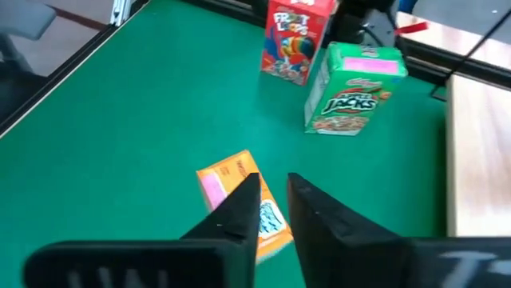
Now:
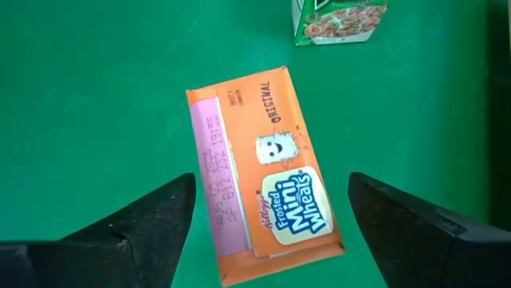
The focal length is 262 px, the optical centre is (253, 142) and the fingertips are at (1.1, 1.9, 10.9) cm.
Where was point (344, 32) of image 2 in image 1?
[339, 128]
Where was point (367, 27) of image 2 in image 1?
[355, 128]
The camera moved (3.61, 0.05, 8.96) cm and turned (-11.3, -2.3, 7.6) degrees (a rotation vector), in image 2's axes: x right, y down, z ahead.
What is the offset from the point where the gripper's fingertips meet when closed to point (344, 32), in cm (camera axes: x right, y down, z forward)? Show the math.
Same point in image 1: (339, 128)
Lens distortion: small
Without the rotation = (339, 128) rotated by (11.3, 2.3, -7.6) degrees = (348, 62)
Shift in y = 62 - 32 = 30 px
Pixels from centre = 62 - 142 = -80 px
Depth = (focal length * move down - pixels from centre * move ahead) / shift = (262 * 0.05 - (-80) * 8.96) / 30 = (13.1 - (-716.8)) / 30 = 729.9 / 30 = 24.3 cm
Right of the camera ~ 8.6 cm
Down from the camera ~ -10.3 cm
From the fingertips = (right, down, depth) - fingertips = (8.6, -10.3, 24.3) - (1.1, 1.9, 10.9) = (7.5, -12.2, 13.4) cm
If I closed now, would that point be between the fingertips? no
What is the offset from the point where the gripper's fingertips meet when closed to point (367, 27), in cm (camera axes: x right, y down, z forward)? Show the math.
Same point in image 1: (355, 128)
Lens distortion: small
Without the rotation = (355, 128) rotated by (11.3, 2.3, -7.6) degrees = (365, 59)
Shift in y = 59 - 27 = 32 px
Pixels from centre = 59 - 142 = -83 px
Depth = (focal length * move down - pixels from centre * move ahead) / shift = (262 * 0.05 - (-83) * 8.96) / 32 = (13.1 - (-743.68)) / 32 = 756.78 / 32 = 23.6 cm
Right of the camera ~ 10.5 cm
Down from the camera ~ -10.5 cm
From the fingertips = (right, down, depth) - fingertips = (10.5, -10.5, 23.6) - (1.1, 1.9, 10.9) = (9.4, -12.4, 12.7) cm
If I closed now, would that point be between the fingertips? no
